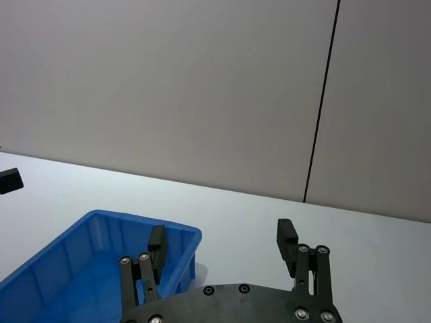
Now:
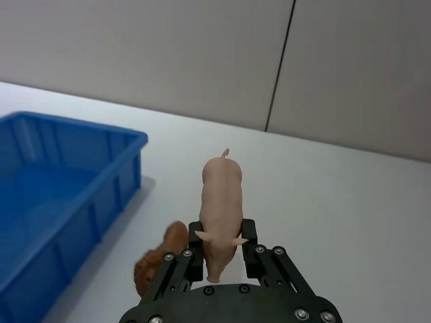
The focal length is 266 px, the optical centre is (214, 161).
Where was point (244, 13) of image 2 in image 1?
[278, 103]
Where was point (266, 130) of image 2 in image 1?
[304, 201]
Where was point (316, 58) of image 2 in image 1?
[349, 137]
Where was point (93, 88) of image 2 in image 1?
[143, 166]
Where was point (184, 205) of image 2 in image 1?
hidden
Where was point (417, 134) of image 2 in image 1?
out of view
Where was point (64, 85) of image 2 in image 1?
[118, 164]
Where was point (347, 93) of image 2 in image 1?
[384, 167]
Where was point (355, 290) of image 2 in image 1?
out of view
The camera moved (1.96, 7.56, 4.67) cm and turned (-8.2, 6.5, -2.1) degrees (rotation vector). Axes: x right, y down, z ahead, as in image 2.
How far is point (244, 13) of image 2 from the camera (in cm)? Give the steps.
Same point in image 1: (278, 103)
Lens distortion: small
Without the rotation = (278, 103) rotated by (8.2, -6.5, 2.1) degrees = (252, 65)
Disparity in y = 65 − 13 = 52 px
Pixels from centre = 65 − 161 = -96 px
Depth = (focal length × move down − pixels from centre × move ahead) / disparity = (266 × 7.56 − (-96) × 4.67) / 52 = (2010.96 − (-448.32)) / 52 = 2459.28 / 52 = 47.3 cm
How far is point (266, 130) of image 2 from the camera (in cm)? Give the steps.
Same point in image 1: (304, 201)
Lens distortion: small
Without the rotation = (304, 201) rotated by (8.2, -6.5, 2.1) degrees = (270, 165)
Disparity in y = 165 − 130 = 35 px
Pixels from centre = 165 − 161 = 4 px
Depth = (focal length × move down − pixels from centre × move ahead) / disparity = (266 × 7.56 − 4 × 4.67) / 35 = (2010.96 − 18.68) / 35 = 1992.28 / 35 = 56.9 cm
